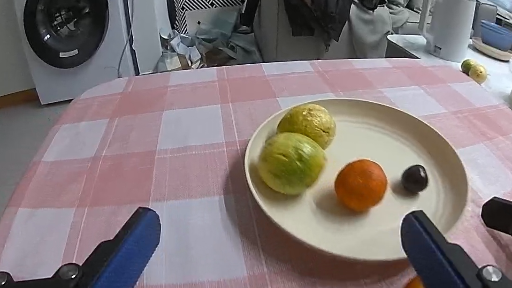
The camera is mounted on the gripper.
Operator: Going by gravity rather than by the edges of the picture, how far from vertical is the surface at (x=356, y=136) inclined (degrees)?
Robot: ~84°
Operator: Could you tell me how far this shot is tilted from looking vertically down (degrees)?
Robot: ~52°
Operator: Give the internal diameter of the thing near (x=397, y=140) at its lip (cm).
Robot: ~18.8 centimeters
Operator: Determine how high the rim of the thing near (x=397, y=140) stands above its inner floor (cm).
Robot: ~2.1 centimeters
